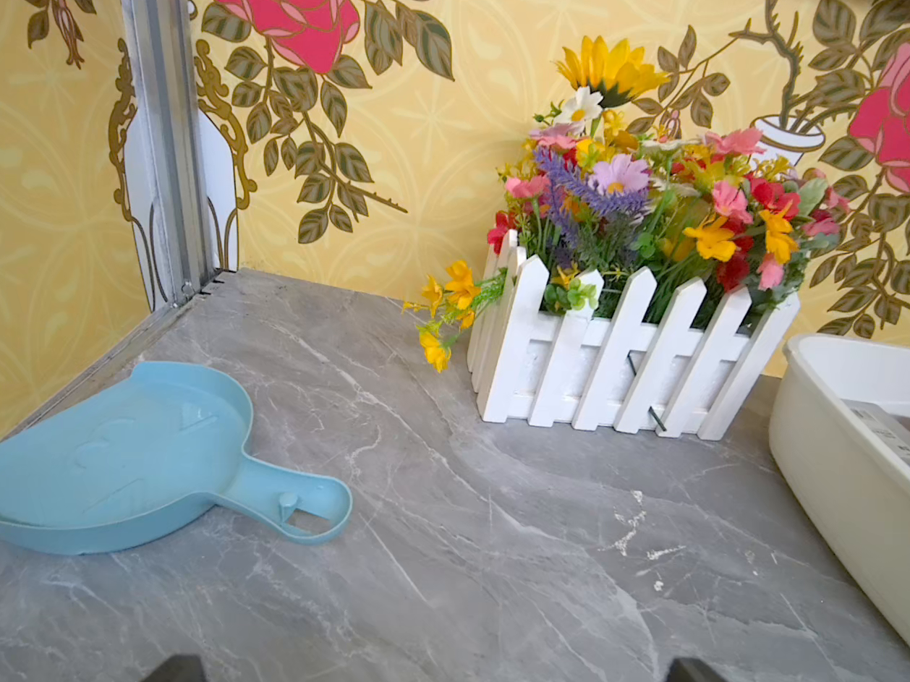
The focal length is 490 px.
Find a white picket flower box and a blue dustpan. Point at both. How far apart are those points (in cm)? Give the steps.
White picket flower box: at (549, 367), depth ≈ 34.0 cm
Blue dustpan: at (96, 482), depth ≈ 26.4 cm
Gap across the image ≈ 27.3 cm
Depth gap = 34.0 - 26.4 = 7.6 cm
Distance = sqrt(gap across the image^2 + depth gap^2) = sqrt(27.3^2 + 7.6^2) = 28.3 cm
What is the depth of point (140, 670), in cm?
19.7
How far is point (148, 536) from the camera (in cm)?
23.7
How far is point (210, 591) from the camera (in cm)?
22.8
